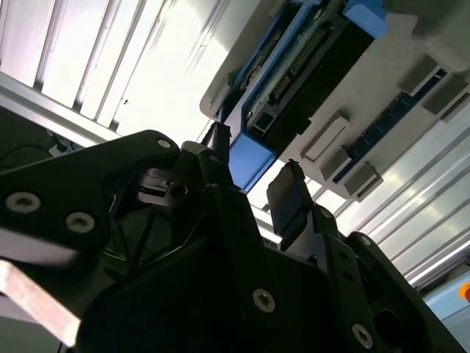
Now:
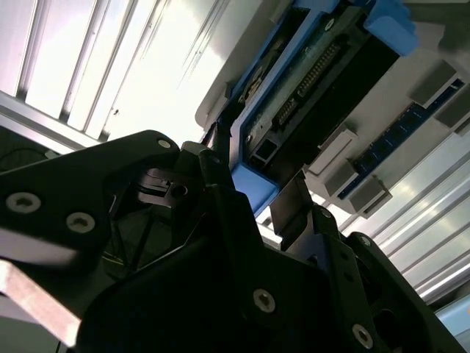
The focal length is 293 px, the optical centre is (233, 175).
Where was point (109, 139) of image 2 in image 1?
[118, 127]
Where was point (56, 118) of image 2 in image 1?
[70, 107]
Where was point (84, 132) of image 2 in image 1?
[95, 120]
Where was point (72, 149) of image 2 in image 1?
[83, 138]
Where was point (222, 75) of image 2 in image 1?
[225, 67]
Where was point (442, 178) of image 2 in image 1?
[431, 164]
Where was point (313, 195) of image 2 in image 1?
[310, 181]
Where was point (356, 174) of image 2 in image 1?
[349, 159]
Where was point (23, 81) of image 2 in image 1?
[40, 73]
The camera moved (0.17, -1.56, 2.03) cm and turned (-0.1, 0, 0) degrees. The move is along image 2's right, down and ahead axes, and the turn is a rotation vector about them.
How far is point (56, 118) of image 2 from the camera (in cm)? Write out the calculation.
Match in image 1: (70, 107)
Lens distortion: small
Corrected for the turn = (70, 107) rotated by (0.1, 0, 0) degrees = (70, 106)
Disparity in x = 70 - 56 = 14 px
Pixels from centre = 70 - 233 = -163 px
Depth = (focal length * move right - pixels from centre * move ahead) / disparity = (293 * 0.17 - (-163) * 2.03) / 14 = (49.81 - (-330.89)) / 14 = 380.7 / 14 = 27.2 cm
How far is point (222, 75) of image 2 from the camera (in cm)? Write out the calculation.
Match in image 1: (225, 67)
Lens distortion: small
Corrected for the turn = (225, 67) rotated by (0.1, 0, 0) degrees = (225, 66)
Disparity in y = 66 - 75 = -9 px, too small to triangulate
Estimated depth ≈ 25.4 cm
